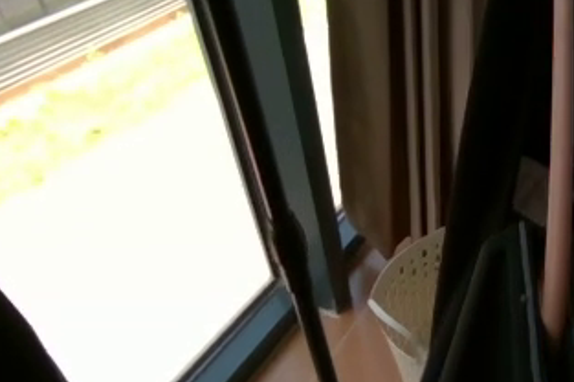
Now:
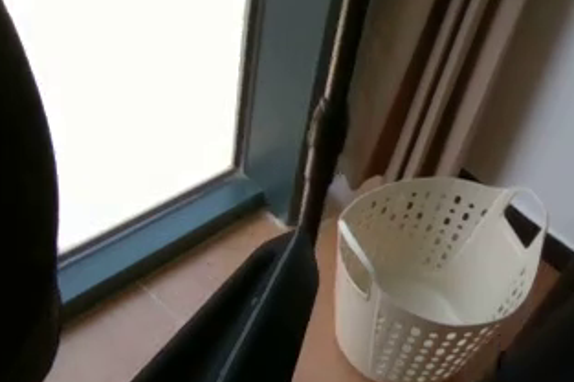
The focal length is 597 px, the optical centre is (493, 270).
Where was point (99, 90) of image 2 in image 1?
[133, 258]
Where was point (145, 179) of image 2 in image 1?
[201, 318]
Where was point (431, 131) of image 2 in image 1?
[435, 179]
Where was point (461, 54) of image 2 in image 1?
[432, 100]
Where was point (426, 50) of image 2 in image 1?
[400, 110]
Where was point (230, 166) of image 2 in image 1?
[270, 278]
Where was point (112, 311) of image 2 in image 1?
out of view
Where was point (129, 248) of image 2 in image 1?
out of view
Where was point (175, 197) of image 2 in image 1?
[232, 324]
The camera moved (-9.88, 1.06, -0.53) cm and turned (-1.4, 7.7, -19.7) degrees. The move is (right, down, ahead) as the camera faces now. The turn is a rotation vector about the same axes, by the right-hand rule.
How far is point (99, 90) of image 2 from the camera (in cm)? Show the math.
Same point in image 1: (133, 258)
Lens distortion: small
Without the rotation = (133, 258) rotated by (1.4, -7.7, 19.7) degrees = (45, 94)
Shift in x = 45 - 99 = -54 px
Pixels from centre = 45 - 493 = -448 px
Depth = (focal length · move right - pixels from centre · move ahead) / shift = (597 · (-9.88) - (-448) · (-0.53)) / (-54) = (-5898.36 - 237.44) / (-54) = -6135.8 / (-54) = 113.6 cm
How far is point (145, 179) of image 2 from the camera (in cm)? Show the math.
Same point in image 1: (201, 318)
Lens distortion: small
Without the rotation = (201, 318) rotated by (1.4, -7.7, 19.7) degrees = (99, 183)
Shift in x = 99 - 145 = -46 px
Pixels from centre = 99 - 493 = -394 px
Depth = (focal length · move right - pixels from centre · move ahead) / shift = (597 · (-9.88) - (-394) · (-0.53)) / (-46) = (-5898.36 - 208.82) / (-46) = -6107.18 / (-46) = 132.8 cm
